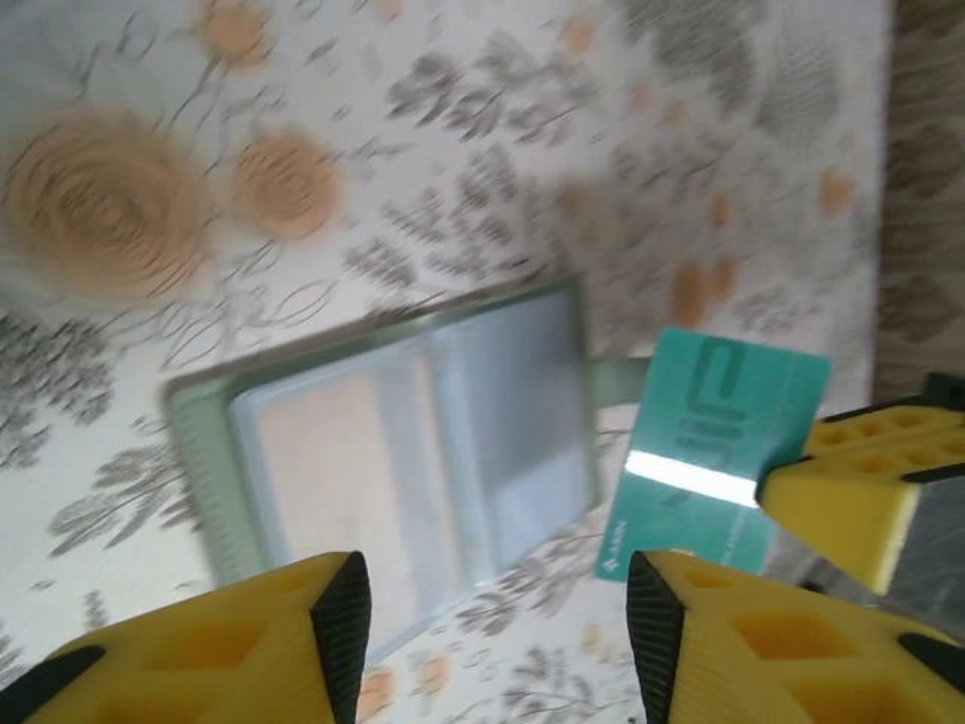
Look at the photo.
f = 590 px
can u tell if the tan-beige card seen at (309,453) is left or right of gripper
That's left.

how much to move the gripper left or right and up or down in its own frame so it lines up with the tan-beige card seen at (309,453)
The sideways and vertical offset from the gripper's axis to the tan-beige card seen at (309,453) is 5.2 cm to the left and 2.2 cm down.

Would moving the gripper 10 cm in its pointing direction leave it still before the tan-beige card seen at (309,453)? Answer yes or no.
no

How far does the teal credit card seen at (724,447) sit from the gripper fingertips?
Estimated at 11.0 cm.

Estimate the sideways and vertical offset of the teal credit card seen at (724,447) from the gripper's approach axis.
Go 7.0 cm to the right and 2.9 cm down.

